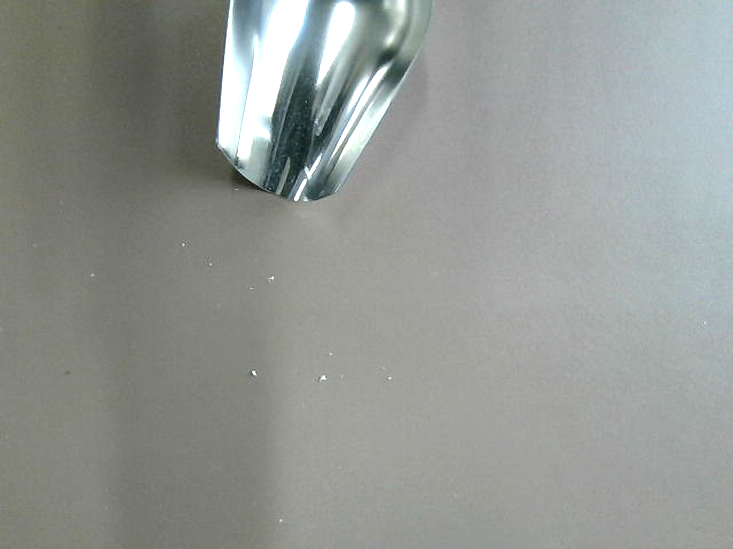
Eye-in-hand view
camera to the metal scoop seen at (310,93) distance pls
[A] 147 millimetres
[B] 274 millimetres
[B]

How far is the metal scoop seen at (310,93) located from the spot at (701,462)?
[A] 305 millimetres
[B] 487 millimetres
[A]

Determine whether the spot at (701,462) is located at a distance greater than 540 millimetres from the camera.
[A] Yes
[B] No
[B]

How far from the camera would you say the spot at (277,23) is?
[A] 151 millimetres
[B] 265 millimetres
[B]

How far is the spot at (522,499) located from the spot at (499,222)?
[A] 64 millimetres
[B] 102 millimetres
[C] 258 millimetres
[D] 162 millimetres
[D]

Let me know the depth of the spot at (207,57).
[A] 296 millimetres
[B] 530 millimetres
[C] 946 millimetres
[A]

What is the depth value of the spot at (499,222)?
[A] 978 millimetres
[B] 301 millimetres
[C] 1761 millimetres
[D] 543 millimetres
[B]

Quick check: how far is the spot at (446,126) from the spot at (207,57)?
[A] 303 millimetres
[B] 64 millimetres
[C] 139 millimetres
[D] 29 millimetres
[C]

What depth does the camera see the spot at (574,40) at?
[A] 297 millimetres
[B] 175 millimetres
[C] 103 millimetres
[A]

